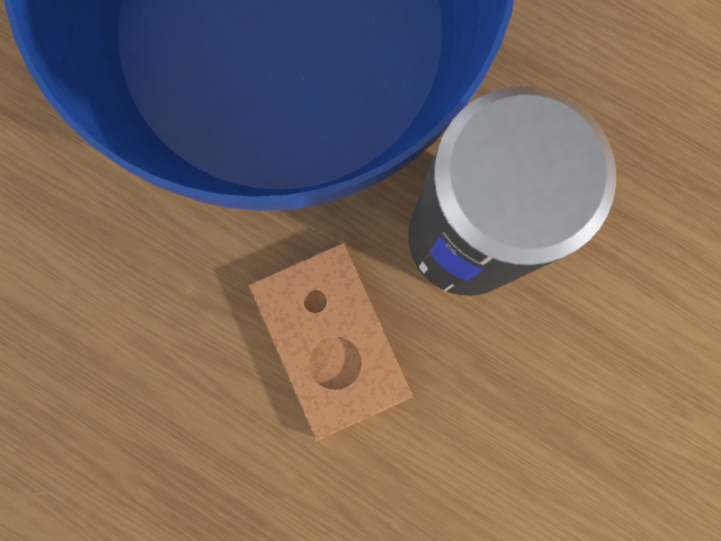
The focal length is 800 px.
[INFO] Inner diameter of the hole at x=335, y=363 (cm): 2
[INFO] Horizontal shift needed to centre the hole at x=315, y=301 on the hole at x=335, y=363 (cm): 3
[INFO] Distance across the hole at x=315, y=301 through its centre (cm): 1
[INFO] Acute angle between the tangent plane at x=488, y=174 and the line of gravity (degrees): 90
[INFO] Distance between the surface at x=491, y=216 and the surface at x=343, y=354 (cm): 14
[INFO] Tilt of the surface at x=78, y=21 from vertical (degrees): 18
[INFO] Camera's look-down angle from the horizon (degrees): 84
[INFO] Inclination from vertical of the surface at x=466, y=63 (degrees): 16
